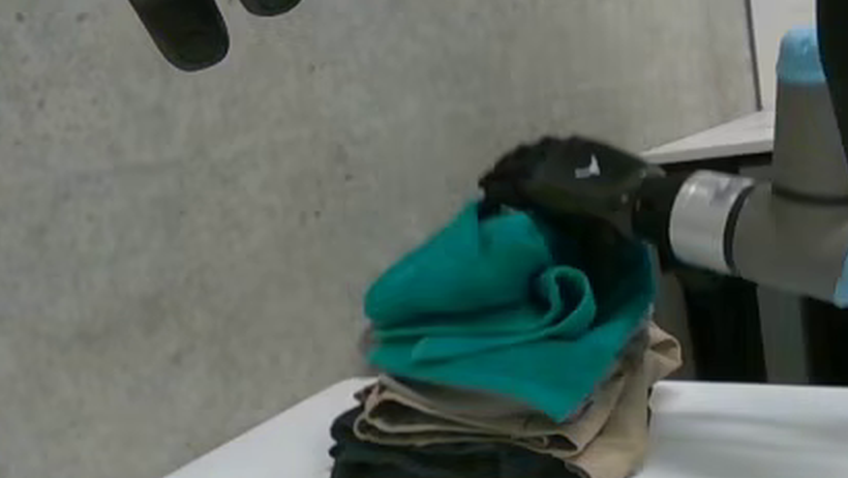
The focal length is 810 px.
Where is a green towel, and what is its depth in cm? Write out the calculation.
Location: (491, 307)
Opposite edges: (387, 273), (628, 341)
Apparent size = √((628 - 387)² + (341 - 273)²) = 250 px
Physical size ≈ 19.4 cm
Depth = focal length × physical size / apparent size = 810 × 19.4 / 250 = 62.9 cm
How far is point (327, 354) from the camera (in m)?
0.996
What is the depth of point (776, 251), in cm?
49.6
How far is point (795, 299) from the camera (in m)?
1.734
